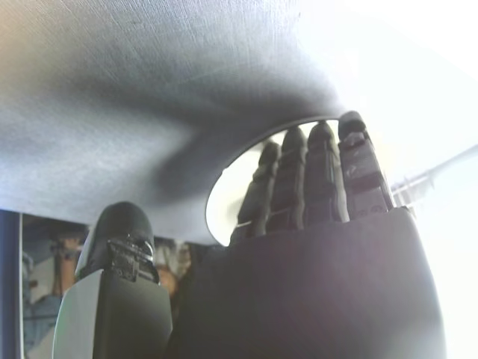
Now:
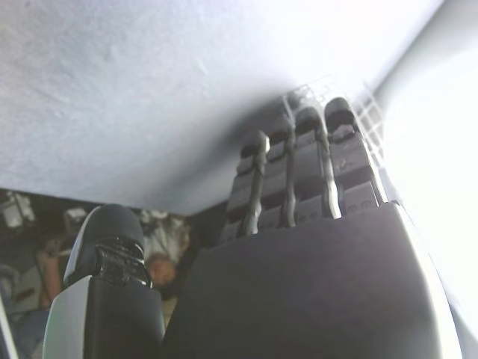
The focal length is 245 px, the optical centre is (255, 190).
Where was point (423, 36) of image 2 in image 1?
out of view
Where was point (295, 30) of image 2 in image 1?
[409, 146]
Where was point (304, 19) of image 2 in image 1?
[422, 140]
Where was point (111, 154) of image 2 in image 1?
[193, 210]
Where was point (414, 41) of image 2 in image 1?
out of view
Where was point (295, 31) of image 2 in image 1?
[409, 146]
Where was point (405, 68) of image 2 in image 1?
out of view
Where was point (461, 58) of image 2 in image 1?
out of view
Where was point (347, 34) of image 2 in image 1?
[451, 149]
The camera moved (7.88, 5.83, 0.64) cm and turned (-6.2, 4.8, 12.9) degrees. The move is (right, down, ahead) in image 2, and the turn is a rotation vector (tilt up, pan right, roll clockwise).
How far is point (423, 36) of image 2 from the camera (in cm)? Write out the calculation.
Same point in image 1: out of view, so can't triangulate
Depth by eye ≈ 38.4 cm
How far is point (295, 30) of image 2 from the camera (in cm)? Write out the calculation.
Same point in image 1: (409, 146)
Lens distortion: small
Without the rotation = (409, 146) rotated by (6.2, -4.8, -12.9) degrees = (370, 90)
Shift in x = 370 − 295 = 75 px
Pixels from centre = 370 − 255 = 115 px
Depth = (focal length × move right − pixels from centre × move ahead) ÷ shift = (245 × 7.88 − 115 × 0.64) ÷ 75 = (1930.6 − 73.6) ÷ 75 = 1857 ÷ 75 = 24.8 cm
